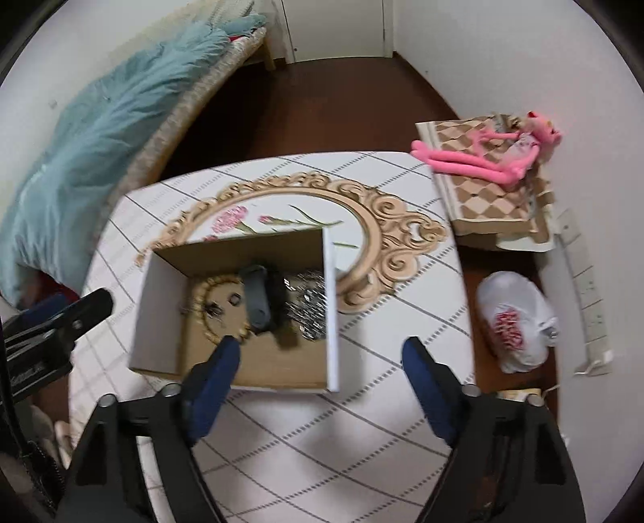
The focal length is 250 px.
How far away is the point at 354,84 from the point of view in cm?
128.1

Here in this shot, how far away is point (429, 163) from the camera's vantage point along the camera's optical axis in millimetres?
591

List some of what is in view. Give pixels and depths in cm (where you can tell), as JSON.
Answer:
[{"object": "pink plush toy", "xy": [490, 157], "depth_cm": 58.5}, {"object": "silver chain", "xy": [307, 301]}, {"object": "wooden bead bracelet", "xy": [201, 295]}, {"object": "white plastic bag", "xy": [514, 321], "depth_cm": 43.8}, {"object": "black band", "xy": [257, 298]}, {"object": "open cardboard box", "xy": [331, 305], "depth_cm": 16.3}]

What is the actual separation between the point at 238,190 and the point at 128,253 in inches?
8.13

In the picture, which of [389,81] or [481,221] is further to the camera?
[389,81]

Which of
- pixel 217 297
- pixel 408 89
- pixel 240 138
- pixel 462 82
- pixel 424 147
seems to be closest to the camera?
pixel 217 297

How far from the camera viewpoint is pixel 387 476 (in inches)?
6.39

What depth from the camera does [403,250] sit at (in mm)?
252

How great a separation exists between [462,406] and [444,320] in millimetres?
169

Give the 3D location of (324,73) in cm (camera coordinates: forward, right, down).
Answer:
(141.7, 3.3, -150.4)

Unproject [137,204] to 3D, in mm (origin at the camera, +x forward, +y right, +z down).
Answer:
(352, -336, -128)

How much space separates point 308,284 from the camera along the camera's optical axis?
245 millimetres

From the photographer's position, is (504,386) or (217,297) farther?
(504,386)

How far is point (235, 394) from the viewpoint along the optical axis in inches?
8.29

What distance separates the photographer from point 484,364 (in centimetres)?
56.1

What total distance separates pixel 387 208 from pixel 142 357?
11.97 inches

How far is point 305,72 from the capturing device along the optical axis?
146.8 cm

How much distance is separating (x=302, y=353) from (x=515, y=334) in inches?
20.07
